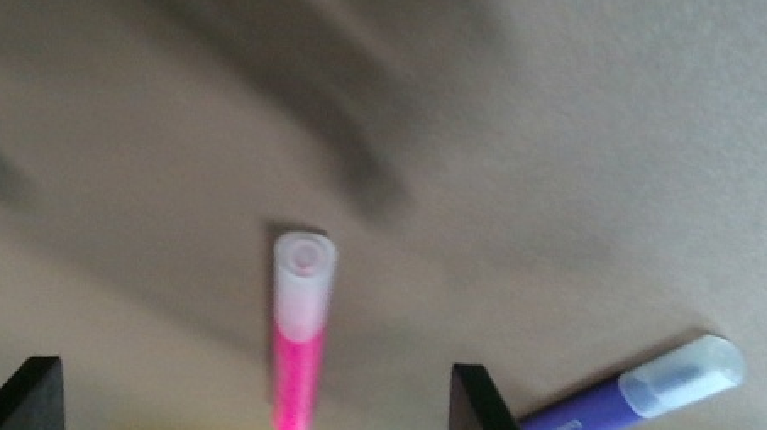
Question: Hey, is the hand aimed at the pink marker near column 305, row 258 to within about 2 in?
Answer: Yes.

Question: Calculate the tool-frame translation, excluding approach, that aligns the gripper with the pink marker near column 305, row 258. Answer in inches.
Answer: 0.5 in right; 1.4 in up.

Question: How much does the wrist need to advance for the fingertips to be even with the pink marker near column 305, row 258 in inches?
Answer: 0.3 in.

